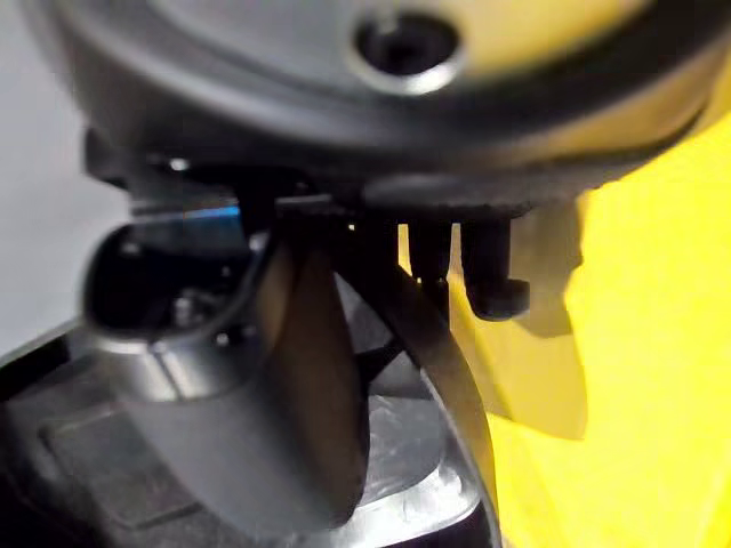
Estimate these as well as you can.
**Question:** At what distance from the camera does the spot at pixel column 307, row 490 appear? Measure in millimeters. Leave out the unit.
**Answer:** 67

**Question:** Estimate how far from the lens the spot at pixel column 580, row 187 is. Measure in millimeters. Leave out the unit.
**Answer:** 63

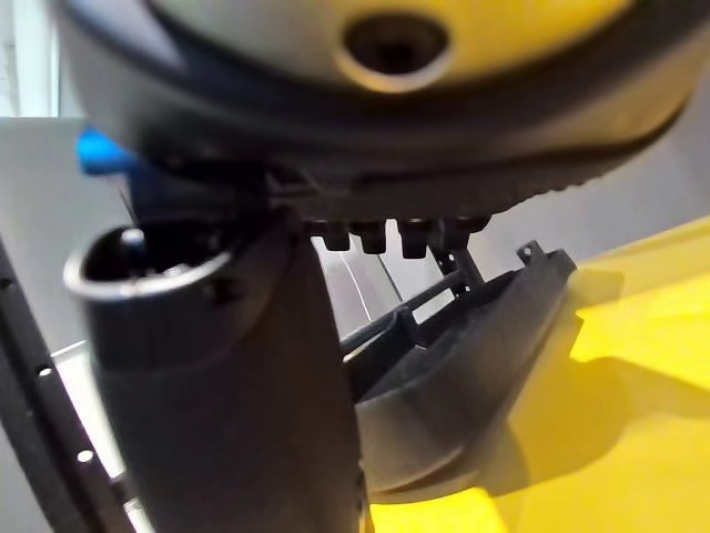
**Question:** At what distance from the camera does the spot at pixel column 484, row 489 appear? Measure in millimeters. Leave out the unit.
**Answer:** 130

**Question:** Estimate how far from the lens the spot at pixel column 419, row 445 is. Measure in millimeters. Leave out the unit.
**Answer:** 147

